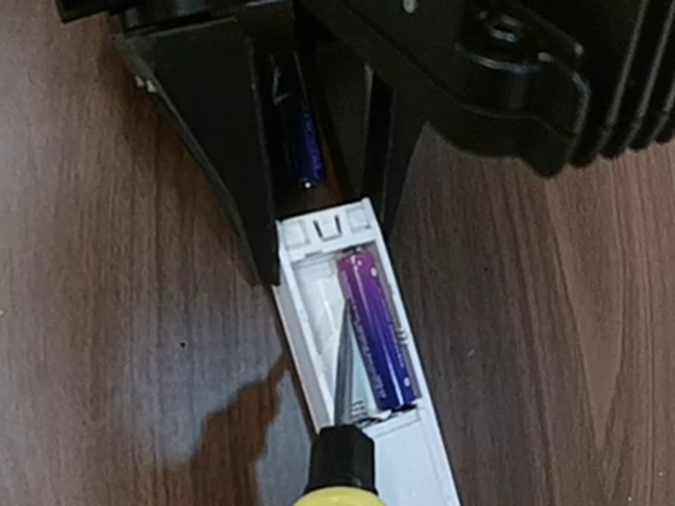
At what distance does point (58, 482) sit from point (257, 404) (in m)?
0.062

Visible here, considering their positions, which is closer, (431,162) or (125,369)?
(125,369)

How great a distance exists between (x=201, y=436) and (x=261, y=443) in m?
0.017

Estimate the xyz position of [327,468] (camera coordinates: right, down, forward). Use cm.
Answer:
(-0.2, 3.9, 10.3)

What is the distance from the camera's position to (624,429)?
20.3 centimetres

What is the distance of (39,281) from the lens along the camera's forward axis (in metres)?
0.153

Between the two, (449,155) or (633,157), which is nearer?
(449,155)

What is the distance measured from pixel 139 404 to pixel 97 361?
0.017 m

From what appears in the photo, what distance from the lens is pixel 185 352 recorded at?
0.531ft

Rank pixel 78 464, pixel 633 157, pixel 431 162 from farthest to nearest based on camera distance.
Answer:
1. pixel 633 157
2. pixel 431 162
3. pixel 78 464

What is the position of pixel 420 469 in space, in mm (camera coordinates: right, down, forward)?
(23, 59, 153)

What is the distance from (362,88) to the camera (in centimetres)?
16.8

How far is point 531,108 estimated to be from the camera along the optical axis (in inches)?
2.16

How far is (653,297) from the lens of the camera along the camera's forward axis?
0.217 metres

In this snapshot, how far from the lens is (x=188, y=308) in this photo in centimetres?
16.4

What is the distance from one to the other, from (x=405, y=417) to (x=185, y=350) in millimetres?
64

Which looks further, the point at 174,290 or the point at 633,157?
the point at 633,157

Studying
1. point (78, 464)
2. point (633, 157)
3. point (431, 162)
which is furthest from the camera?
point (633, 157)

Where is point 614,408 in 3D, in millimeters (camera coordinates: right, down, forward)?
(105, 57, 203)

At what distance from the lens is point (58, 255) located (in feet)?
0.511

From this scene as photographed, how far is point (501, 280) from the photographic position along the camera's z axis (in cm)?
19.6

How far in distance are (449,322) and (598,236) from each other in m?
0.074

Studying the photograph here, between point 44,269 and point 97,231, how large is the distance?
0.062 ft
